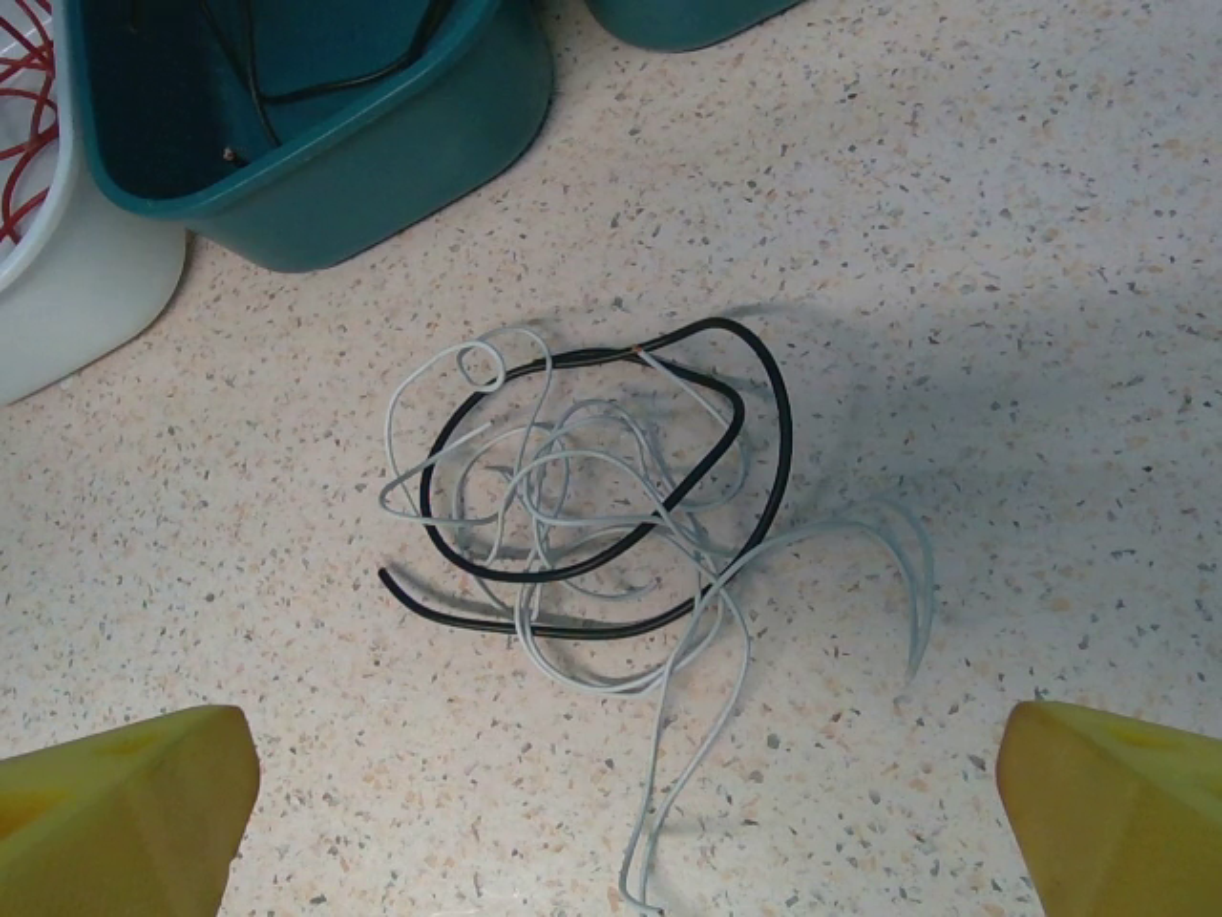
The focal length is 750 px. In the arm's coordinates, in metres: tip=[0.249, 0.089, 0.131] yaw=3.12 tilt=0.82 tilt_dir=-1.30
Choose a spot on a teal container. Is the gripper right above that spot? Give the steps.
Teal container: pixel (371, 157)
Spot straight below the gripper: (754, 725)
Gap right in the image ≈ -0.103 m
Gap up in the image ≈ 0.172 m
Image right, in the arm's axes = (cos(yaw), sin(yaw)) = (cos(3.12), sin(3.12)) = (-1.000, 0.022)
Image up, in the arm's axes = (-sin(yaw), cos(yaw)) = (-0.022, -1.000)
Move = gap right * image right + gap up * image up = -0.103 * (-1.000, 0.022) + 0.172 * (-0.022, -1.000) = (0.099, -0.174) m
Target = tip + move = (0.249, 0.089) + (0.099, -0.174) = (0.348, -0.085) m
Length of the move = sqrt(0.099^2 + (-0.174)^2) = 0.200 m
Lined up (within 0.02 m)? 0.200 >= 0.02, so no
